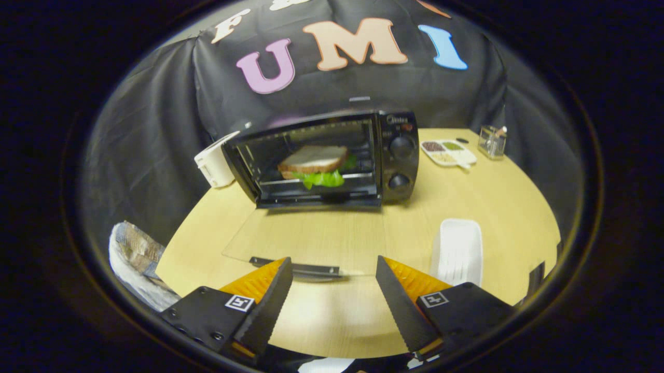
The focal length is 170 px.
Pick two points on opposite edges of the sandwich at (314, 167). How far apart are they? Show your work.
True span ≈ 14.5 cm
Edge pixels: (277, 167), (353, 167)
Span in pixels = 353 - 277 = 76 px
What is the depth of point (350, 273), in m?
0.237
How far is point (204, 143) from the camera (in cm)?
71.9
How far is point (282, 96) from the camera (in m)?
0.595
